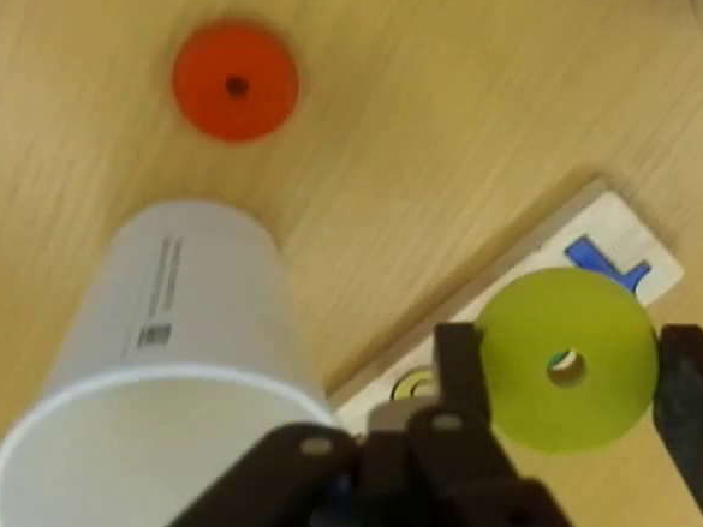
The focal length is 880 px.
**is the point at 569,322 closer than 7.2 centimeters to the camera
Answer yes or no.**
No.

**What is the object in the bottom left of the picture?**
It is a cup lying on its side or tilted, with its open end toward the camera.

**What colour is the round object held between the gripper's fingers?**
It is yellow-green.

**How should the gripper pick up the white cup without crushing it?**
Grip it gently by the sides.

